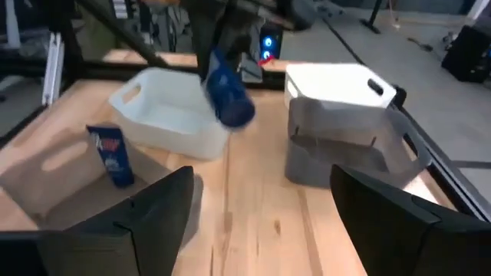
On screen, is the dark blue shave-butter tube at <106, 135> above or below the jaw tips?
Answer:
above
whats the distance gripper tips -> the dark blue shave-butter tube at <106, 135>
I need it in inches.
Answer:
~10.7 in
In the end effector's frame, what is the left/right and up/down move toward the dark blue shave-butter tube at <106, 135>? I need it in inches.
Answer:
7.2 in to the left / 2.1 in down
